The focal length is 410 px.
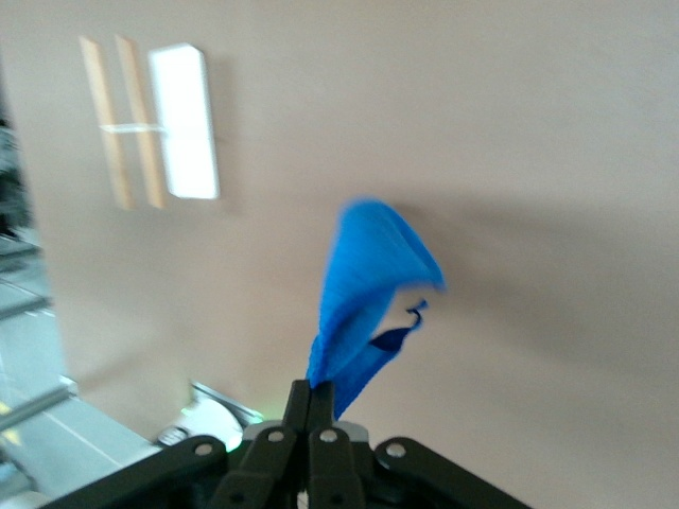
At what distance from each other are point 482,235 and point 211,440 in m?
0.450

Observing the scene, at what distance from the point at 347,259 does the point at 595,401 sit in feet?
1.434

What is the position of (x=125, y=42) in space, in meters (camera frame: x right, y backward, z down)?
(-0.389, -0.731, -0.384)

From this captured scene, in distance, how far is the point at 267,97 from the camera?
618 mm

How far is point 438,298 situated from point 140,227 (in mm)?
650

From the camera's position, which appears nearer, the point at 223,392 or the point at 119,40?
the point at 119,40

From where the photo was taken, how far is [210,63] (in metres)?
0.658

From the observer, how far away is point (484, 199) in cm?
49.3

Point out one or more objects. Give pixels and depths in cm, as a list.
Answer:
- towel (370, 285): 19.5 cm

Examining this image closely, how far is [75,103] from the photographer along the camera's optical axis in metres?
0.877

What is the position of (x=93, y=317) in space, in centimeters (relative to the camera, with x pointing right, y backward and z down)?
(-65.5, -107.4, 16.2)

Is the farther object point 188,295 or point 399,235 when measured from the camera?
point 188,295

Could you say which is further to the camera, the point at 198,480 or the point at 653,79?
the point at 653,79

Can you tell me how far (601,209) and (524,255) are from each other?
92 mm

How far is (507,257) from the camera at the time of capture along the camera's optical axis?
495 millimetres

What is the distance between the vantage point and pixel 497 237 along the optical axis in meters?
0.496

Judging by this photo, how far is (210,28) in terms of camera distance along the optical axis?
0.641m

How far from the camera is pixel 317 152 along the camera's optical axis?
597 millimetres
